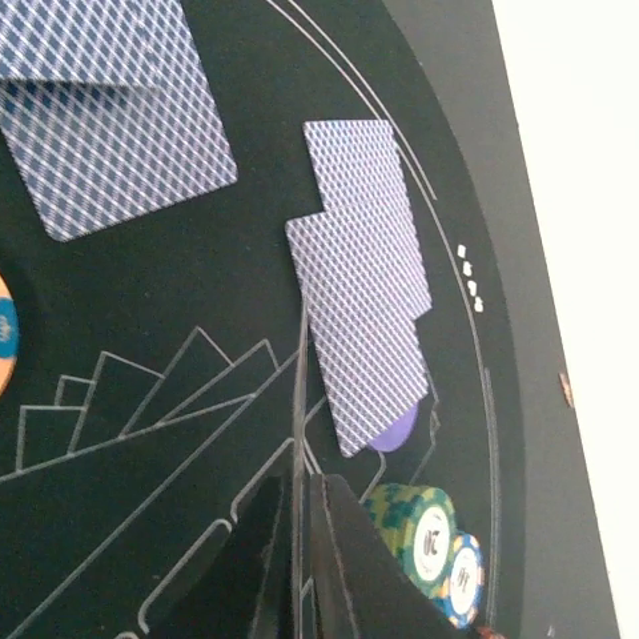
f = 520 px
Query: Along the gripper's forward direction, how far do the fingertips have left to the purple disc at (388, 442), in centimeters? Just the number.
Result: 9.1
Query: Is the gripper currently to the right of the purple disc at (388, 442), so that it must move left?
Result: Nope.
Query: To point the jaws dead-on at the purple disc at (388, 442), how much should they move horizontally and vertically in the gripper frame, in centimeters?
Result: right: 3.4 and down: 6.0
